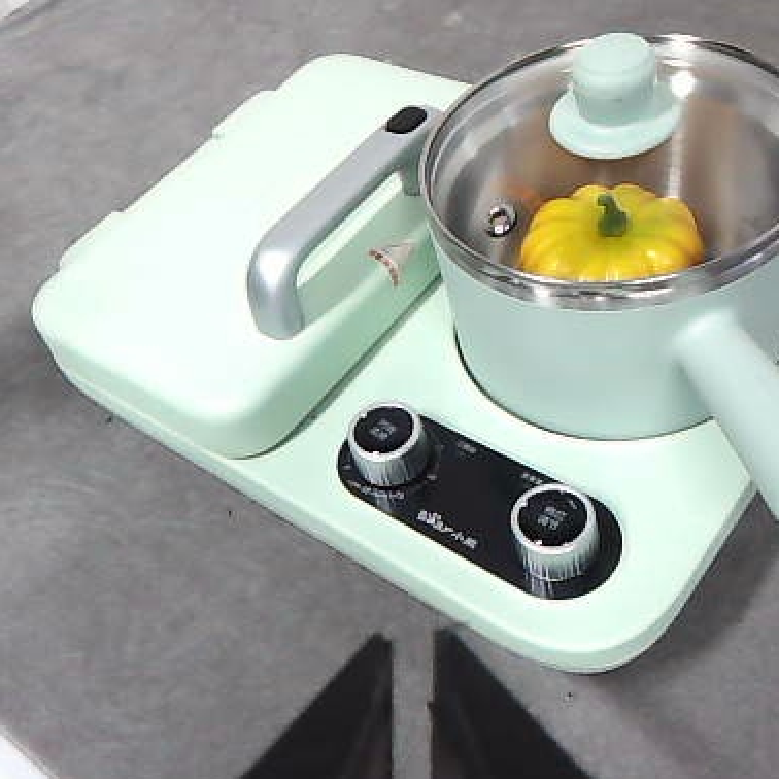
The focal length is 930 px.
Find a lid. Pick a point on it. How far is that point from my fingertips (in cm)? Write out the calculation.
Where the fingertips would meet: pixel (415, 665), depth ≈ 12.3 cm
Lid: pixel (563, 120), depth ≈ 35.9 cm
Forward = object depth − fingertip depth = 35.9 − 12.3 = 23.6 cm
Right of the fingertips ≈ 5.9 cm
Down from the fingertips ≈ -15.4 cm
Total distance = √(forward² + right² + down²) = √(23.6² + 5.9² + (-15.4)²) = 28.8 cm
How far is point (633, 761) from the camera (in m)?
0.369
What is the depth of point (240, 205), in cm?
48.7
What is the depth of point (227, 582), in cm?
45.6
